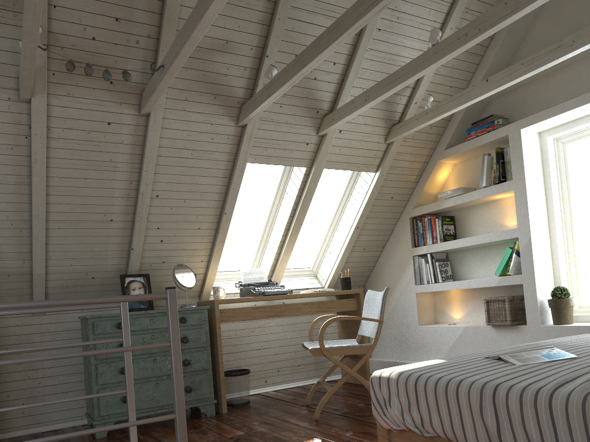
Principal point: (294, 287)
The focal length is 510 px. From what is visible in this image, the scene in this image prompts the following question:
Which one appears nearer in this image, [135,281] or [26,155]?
[26,155]

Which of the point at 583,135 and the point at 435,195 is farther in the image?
the point at 435,195

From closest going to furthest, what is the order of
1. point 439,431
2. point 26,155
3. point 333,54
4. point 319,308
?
1. point 439,431
2. point 26,155
3. point 333,54
4. point 319,308

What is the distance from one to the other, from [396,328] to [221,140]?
7.70ft

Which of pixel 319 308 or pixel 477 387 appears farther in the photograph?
pixel 319 308

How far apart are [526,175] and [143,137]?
2.48 m

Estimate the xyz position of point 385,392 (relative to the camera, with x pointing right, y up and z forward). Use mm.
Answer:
(332, -386, 1854)

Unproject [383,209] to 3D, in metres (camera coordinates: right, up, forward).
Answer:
(0.75, 0.66, 4.30)

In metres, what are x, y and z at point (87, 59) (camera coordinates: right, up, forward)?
(-1.06, 1.16, 2.58)

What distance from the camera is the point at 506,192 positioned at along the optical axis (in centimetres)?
357

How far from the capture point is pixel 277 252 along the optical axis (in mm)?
4125

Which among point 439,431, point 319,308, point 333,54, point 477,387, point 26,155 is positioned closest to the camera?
point 477,387

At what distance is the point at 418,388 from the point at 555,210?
2.36 meters

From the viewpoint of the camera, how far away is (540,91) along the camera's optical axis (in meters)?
3.48

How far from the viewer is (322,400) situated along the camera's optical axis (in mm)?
3134

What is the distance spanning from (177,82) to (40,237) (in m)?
1.27

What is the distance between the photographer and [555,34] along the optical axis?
337 centimetres

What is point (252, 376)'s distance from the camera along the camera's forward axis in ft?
14.0

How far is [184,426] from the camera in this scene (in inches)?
69.3

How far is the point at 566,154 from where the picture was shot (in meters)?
3.46

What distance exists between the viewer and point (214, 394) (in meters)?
3.68

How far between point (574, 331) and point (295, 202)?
208 centimetres

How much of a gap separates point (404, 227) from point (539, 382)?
3120 millimetres
